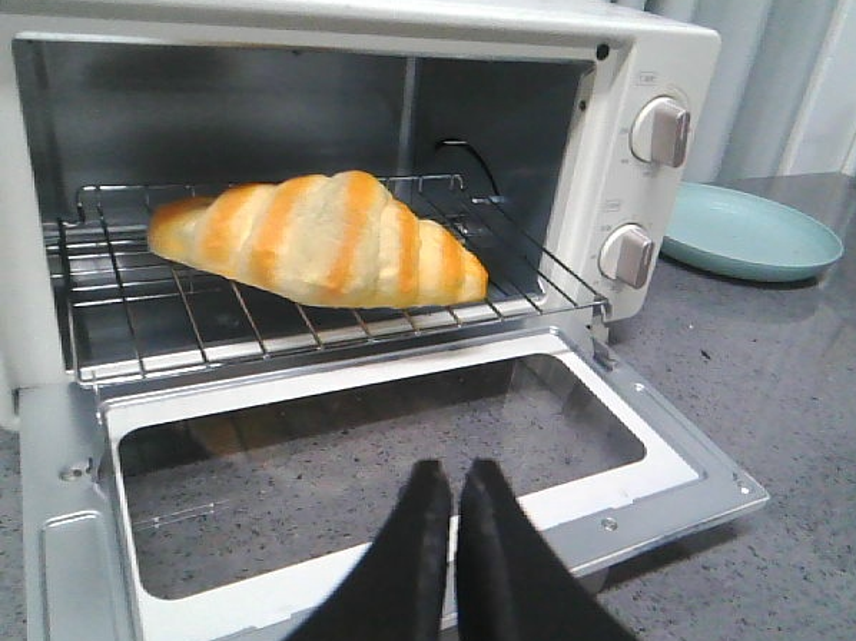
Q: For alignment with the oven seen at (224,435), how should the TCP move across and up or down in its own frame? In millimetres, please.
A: left: 116 mm, then down: 113 mm
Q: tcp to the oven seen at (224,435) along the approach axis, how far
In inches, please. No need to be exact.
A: 9 in
